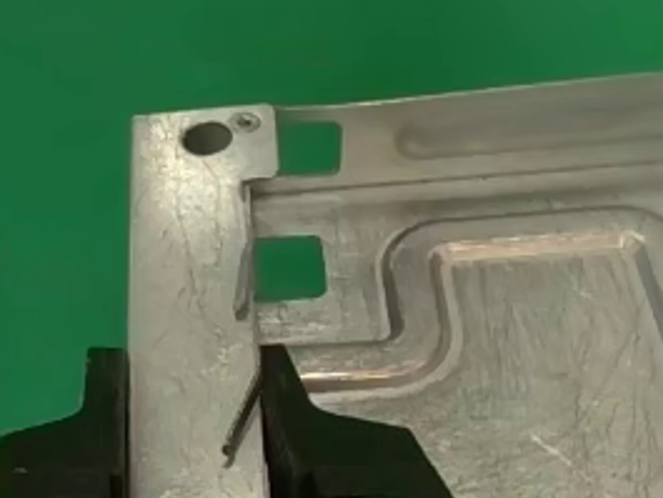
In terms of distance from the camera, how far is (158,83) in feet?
1.181

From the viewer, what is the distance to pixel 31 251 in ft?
1.114

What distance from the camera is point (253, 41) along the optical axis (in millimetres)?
359

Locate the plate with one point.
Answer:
[526, 424]

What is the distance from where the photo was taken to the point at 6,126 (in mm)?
367

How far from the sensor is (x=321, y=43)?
35.3cm

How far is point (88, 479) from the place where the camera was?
126mm

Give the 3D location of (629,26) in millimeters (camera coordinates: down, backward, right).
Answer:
(-60, -330, 79)

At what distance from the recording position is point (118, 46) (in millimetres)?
372

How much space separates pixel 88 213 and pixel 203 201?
0.172 m

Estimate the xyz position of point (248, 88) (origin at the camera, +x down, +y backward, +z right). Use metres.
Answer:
(-0.050, -0.351, -0.028)

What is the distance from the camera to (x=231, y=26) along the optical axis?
0.364 m
